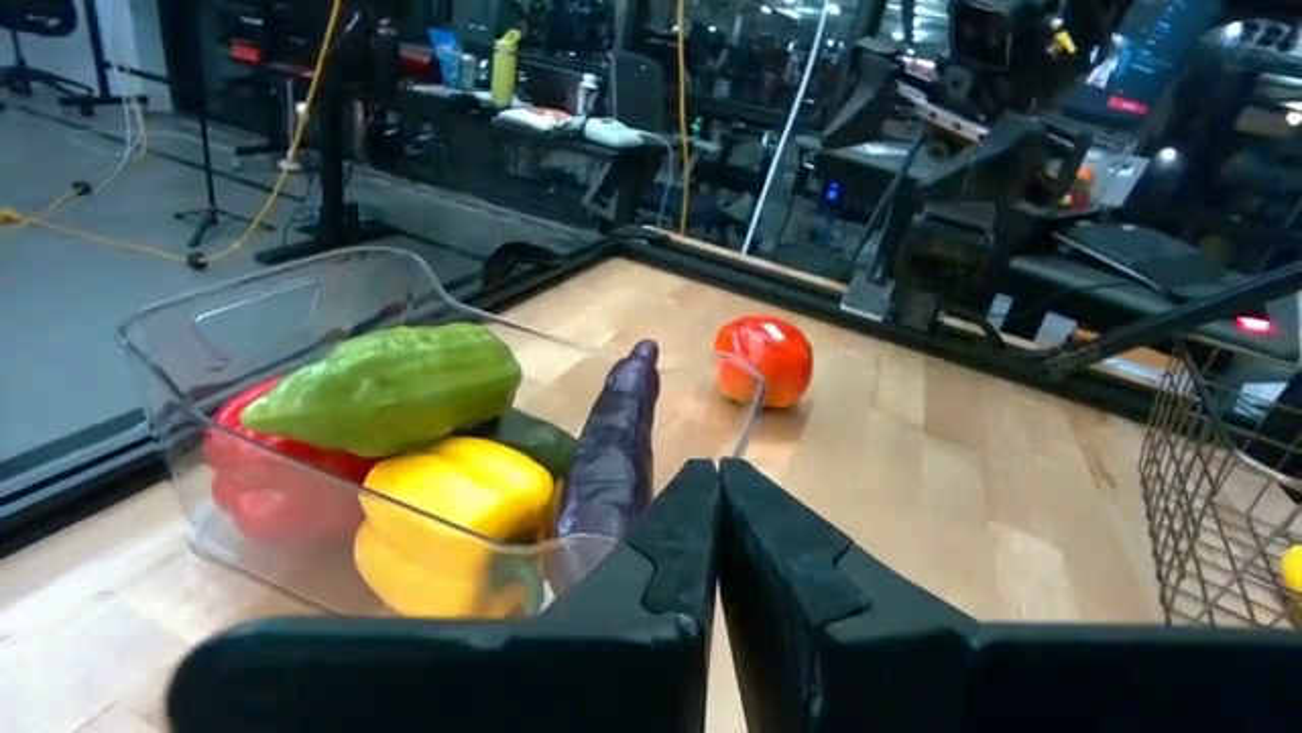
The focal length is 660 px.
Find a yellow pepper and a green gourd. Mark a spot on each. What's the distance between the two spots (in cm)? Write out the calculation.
Yellow pepper: at (460, 520), depth ≈ 24.9 cm
Green gourd: at (385, 389), depth ≈ 25.3 cm
Difference in the image plane ≈ 5.8 cm
Depth difference = 25.3 - 24.9 = 0.4 cm
Distance = sqrt(difference in the image plane^2 + depth difference^2) = sqrt(5.8^2 + 0.4^2) = 5.8 cm
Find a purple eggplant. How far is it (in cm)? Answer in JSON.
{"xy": [609, 440], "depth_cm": 28.8}
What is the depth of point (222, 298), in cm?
30.9
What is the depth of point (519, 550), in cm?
22.7
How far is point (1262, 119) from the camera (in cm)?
239.9
